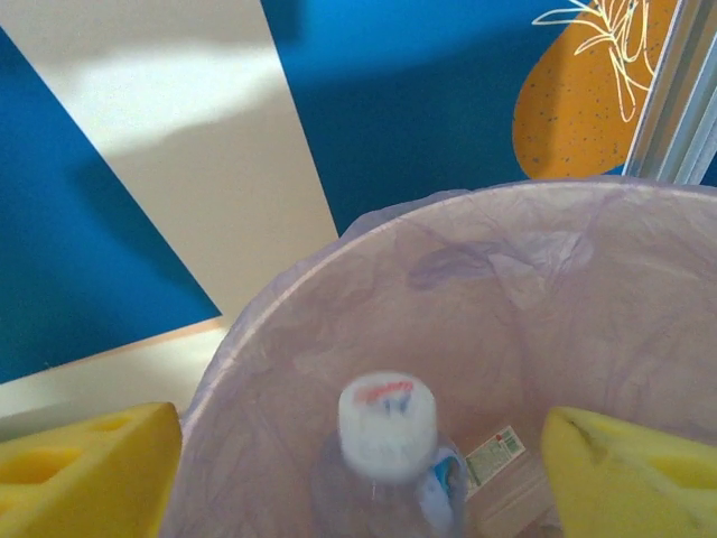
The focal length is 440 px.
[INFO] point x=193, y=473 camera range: 14cm
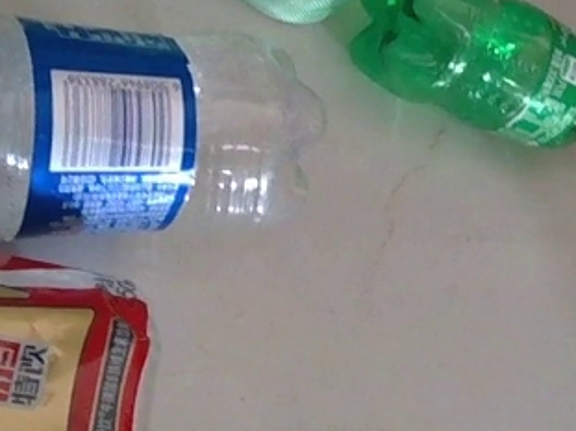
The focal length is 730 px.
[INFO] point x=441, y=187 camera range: 32cm
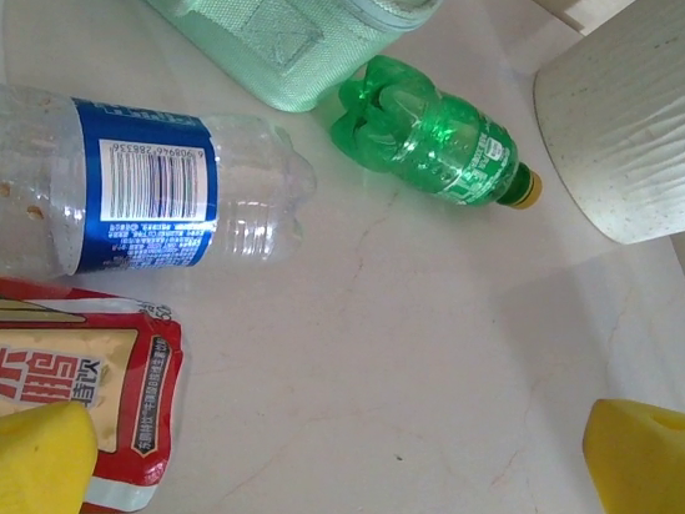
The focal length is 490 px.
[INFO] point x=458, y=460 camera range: 28cm
